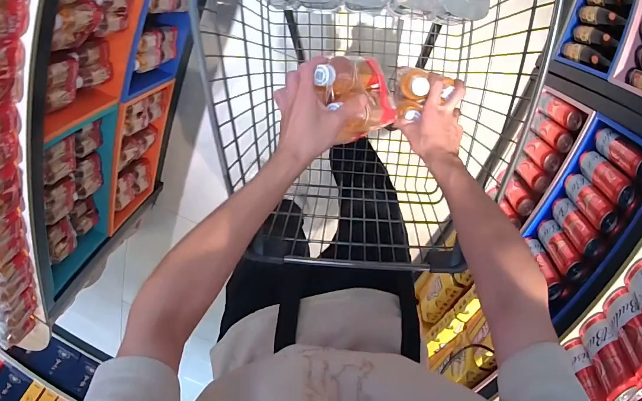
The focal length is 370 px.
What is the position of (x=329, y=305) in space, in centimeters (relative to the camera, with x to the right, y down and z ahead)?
(1.4, 15.5, 52.3)

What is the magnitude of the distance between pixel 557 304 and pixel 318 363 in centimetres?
78.0

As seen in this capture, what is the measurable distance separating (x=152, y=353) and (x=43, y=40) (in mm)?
487

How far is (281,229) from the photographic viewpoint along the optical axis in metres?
0.99

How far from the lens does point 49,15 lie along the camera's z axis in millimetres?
385

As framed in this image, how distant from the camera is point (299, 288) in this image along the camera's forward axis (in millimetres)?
581

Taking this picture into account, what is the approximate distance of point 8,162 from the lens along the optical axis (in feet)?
1.53

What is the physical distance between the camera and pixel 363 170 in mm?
1212

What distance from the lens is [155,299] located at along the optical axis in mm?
330

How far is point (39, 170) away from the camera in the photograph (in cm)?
53.9

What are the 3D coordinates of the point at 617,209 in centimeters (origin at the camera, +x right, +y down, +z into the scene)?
(70.7, 3.9, 64.7)

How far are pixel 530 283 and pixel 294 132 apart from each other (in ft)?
1.05

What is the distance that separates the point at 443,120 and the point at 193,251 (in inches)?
16.10

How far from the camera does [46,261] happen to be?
0.68m

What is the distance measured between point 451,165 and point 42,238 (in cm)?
82.4

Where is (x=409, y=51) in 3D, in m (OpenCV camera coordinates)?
(0.333, -0.528, 1.213)

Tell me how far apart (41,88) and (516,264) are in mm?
715

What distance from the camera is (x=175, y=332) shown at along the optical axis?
1.093 ft
